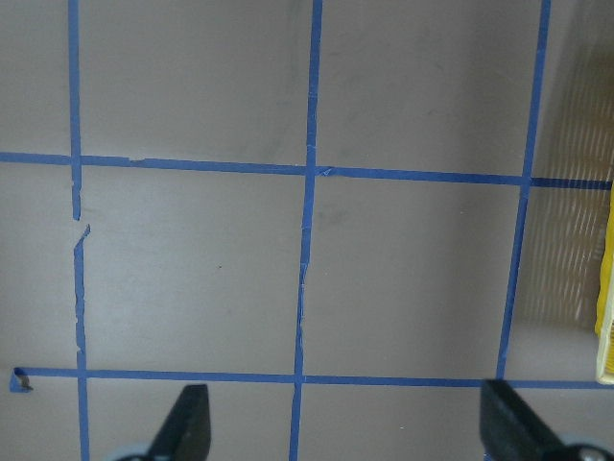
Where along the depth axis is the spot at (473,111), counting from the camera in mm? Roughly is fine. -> 473 mm
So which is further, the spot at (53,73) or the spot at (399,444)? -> The spot at (399,444)
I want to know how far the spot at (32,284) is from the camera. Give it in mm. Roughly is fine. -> 485 mm
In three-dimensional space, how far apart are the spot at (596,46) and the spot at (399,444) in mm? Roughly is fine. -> 496 mm
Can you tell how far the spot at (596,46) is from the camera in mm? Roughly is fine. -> 468 mm
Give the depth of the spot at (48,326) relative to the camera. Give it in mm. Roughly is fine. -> 493 mm
